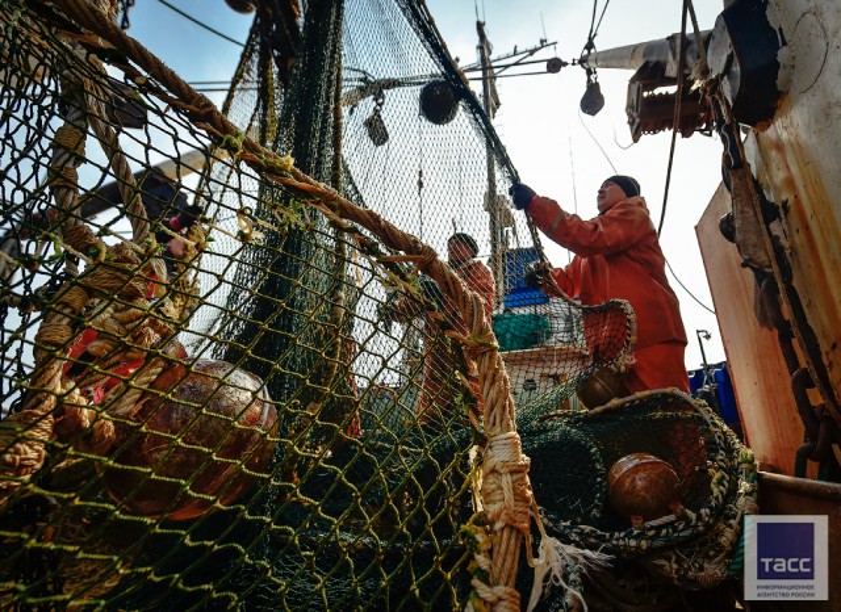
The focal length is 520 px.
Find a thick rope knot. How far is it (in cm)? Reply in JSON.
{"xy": [506, 483], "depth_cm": 78.9}
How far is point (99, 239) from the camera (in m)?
0.784
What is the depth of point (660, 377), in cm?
201.3
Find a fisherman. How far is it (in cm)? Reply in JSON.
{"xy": [619, 272], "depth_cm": 230.0}
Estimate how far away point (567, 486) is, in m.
1.543
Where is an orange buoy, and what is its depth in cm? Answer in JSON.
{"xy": [192, 441], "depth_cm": 84.4}
